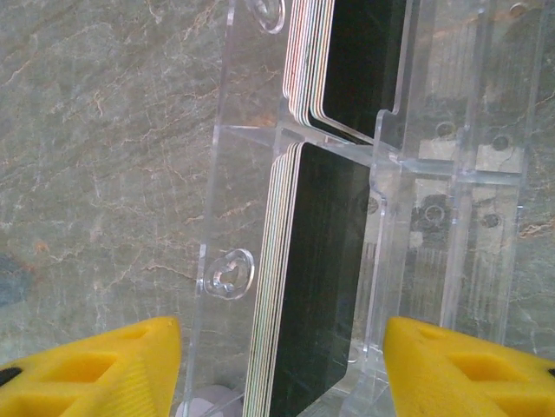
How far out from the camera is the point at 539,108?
15.3cm

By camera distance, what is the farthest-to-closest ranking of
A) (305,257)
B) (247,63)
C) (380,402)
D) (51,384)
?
(247,63)
(380,402)
(305,257)
(51,384)

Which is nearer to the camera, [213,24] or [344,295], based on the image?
[344,295]

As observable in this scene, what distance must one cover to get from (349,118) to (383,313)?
0.11m

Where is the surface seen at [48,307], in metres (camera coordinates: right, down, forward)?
(-0.205, 0.089, 0.296)

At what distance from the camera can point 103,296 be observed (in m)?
0.27

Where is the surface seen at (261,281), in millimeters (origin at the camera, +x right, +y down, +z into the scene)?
(-6, 22, 98)

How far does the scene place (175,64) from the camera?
9.60 inches

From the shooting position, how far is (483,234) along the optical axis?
160 mm

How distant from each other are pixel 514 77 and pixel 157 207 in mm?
227

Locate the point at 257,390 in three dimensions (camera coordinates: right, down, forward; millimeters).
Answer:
(-7, 53, 97)

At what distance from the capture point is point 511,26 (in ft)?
0.52

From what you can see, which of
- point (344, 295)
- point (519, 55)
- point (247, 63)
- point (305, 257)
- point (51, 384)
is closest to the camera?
point (51, 384)

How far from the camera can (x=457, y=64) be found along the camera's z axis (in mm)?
168

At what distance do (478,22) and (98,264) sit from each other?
0.30m

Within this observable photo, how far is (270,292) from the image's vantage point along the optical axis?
97 millimetres

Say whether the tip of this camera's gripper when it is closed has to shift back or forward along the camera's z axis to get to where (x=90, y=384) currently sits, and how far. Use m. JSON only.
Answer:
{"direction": "back", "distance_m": 0.035}

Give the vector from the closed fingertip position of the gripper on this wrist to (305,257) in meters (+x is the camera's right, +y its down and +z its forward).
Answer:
(0.007, -0.019, 0.010)

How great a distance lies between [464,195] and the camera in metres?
0.16

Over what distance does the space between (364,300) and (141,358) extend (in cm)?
13.6

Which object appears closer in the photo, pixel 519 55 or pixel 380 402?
pixel 519 55

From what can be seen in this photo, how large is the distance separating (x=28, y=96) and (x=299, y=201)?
1.139 ft

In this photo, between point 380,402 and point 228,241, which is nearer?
point 380,402

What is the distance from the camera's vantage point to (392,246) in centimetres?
17.8

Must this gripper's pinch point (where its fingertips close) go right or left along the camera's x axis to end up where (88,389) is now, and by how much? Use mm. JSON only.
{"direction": "left", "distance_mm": 33}

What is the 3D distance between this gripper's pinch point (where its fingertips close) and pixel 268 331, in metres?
0.005
